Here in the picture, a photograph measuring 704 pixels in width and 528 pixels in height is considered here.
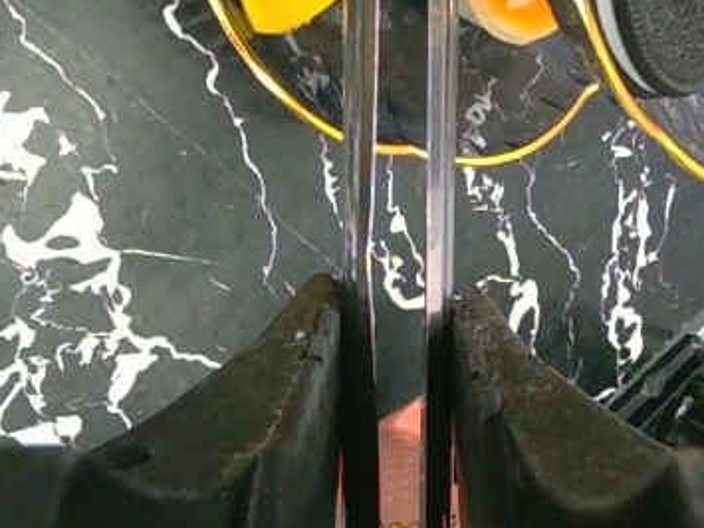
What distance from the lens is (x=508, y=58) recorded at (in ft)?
1.072

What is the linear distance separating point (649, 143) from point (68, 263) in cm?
28.4

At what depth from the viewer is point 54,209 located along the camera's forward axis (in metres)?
0.250

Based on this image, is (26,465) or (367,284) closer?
(26,465)

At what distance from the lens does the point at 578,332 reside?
423mm

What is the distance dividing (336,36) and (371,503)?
201 millimetres

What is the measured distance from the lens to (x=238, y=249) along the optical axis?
0.291m

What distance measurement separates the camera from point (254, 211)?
11.41 inches

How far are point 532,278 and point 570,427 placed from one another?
1.025 feet

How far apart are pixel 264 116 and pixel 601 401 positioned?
0.879 feet

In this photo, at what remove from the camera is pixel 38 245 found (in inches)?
9.85

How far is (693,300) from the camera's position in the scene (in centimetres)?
48.3

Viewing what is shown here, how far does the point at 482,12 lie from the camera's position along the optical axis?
10.97 inches

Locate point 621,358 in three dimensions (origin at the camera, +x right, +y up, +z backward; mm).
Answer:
(145, -50, -454)

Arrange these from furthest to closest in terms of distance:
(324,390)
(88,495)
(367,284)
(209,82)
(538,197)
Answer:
(538,197) > (209,82) > (367,284) > (324,390) > (88,495)

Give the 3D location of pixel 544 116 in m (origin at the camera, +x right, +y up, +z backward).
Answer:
(0.081, 0.062, -0.351)

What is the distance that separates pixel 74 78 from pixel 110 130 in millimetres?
18

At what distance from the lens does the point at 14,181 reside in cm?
24.1

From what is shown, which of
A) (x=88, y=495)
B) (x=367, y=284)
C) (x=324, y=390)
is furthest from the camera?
(x=367, y=284)

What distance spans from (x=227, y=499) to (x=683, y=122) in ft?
0.563

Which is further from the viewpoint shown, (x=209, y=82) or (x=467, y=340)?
(x=209, y=82)

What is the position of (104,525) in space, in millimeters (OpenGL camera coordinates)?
(-10, -10, -36)

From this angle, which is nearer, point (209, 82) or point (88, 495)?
point (88, 495)
